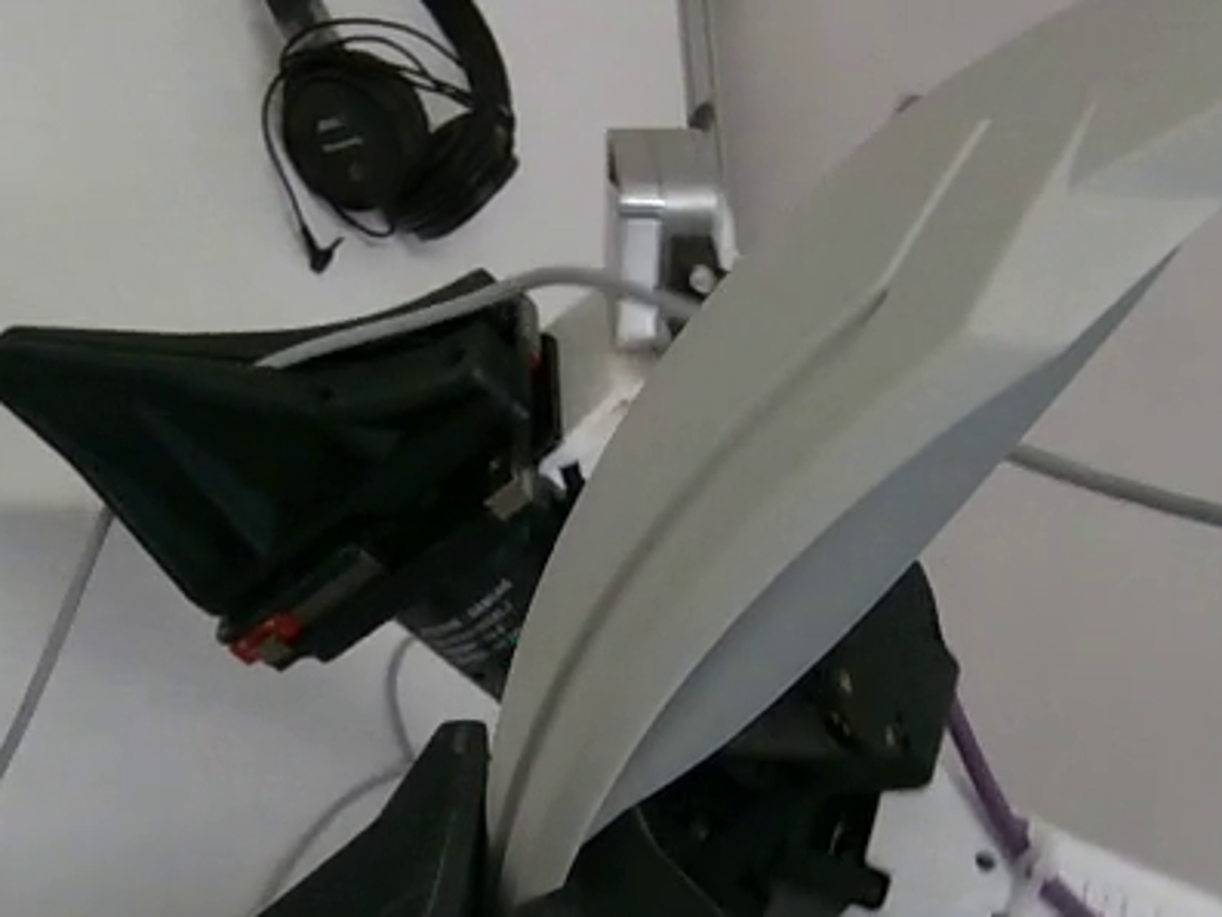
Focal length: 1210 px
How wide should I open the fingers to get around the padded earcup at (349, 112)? 7.0cm
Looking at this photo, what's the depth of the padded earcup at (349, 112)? 55.6cm
